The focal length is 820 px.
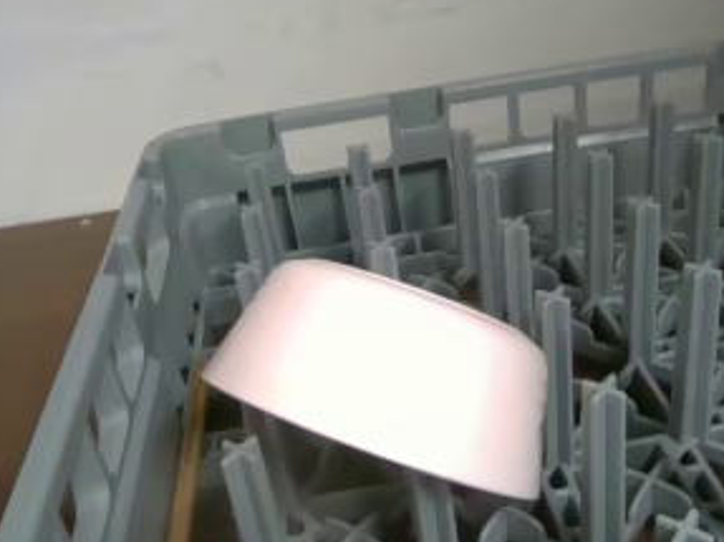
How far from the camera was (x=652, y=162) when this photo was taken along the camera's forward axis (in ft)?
1.44

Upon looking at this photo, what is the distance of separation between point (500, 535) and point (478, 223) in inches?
6.91

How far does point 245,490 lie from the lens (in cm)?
24.0

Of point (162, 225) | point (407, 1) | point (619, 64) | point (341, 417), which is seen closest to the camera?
point (341, 417)

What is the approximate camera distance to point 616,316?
401mm

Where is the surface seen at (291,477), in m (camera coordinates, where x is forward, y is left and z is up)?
(0.341, 0.029, -0.086)

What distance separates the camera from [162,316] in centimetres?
37.8

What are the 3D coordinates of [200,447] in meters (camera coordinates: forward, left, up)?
(0.362, 0.071, -0.077)

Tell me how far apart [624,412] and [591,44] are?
42.7 cm

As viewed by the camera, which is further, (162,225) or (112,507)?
(162,225)

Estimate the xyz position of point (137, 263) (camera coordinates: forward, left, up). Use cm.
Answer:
(35.4, 9.6, 0.3)

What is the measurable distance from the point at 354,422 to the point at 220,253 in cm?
27.3

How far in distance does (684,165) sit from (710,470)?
0.21 meters

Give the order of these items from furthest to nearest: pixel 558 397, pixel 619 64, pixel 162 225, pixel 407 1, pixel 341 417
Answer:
pixel 407 1 → pixel 619 64 → pixel 162 225 → pixel 558 397 → pixel 341 417

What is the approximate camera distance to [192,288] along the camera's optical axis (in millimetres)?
447

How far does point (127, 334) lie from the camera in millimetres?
322

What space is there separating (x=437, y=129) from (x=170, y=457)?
0.24 m

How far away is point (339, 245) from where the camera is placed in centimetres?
49.8

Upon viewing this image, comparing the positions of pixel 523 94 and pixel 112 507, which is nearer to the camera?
pixel 112 507

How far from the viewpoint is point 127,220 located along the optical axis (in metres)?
0.36

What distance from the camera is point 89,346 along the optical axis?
28.3 centimetres

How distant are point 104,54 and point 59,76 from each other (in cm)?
3.8

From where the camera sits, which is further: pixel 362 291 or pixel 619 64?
pixel 619 64
